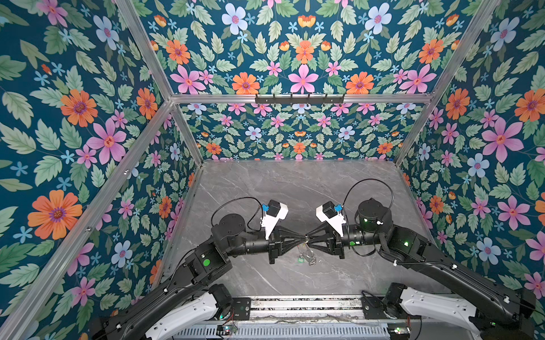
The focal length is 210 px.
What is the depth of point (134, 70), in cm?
76.2
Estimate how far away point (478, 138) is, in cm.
75.0
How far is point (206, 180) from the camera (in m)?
1.158
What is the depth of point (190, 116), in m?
1.039
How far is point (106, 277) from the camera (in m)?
0.648
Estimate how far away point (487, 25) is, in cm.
71.5
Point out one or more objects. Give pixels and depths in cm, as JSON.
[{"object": "aluminium base rail", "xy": [331, 317], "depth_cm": 73.9}, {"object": "black hook rail", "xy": [290, 99], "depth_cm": 93.6}]
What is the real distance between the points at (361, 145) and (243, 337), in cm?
104.7
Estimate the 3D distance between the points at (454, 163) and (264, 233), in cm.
84.6
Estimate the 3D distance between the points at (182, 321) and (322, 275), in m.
0.506
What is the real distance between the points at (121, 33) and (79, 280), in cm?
77.9
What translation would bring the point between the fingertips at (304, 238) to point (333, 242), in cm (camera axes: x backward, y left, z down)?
2.3, -7.2, 0.4
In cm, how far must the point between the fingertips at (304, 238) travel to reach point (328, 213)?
10.1
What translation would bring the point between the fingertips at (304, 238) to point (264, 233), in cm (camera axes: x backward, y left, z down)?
3.5, 10.3, -2.3
